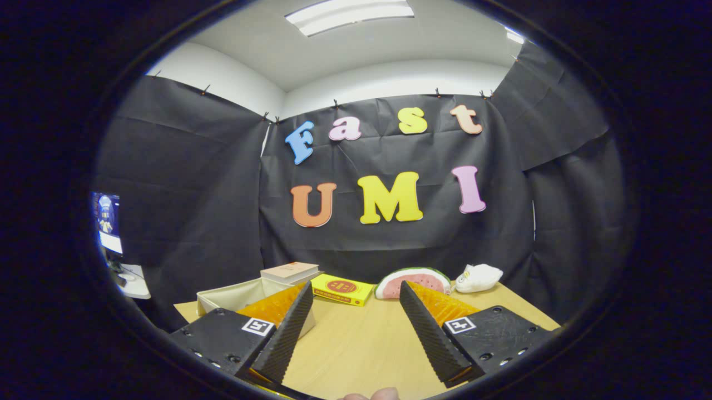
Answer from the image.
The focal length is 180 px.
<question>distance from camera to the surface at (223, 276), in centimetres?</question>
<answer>82cm</answer>
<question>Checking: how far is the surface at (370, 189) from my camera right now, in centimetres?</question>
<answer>105cm</answer>
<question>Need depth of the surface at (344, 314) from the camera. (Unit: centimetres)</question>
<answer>51cm</answer>
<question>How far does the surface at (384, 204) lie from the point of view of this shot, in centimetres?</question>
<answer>102cm</answer>
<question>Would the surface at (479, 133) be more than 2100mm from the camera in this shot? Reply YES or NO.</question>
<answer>NO</answer>
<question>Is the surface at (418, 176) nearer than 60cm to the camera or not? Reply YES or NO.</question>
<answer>NO</answer>
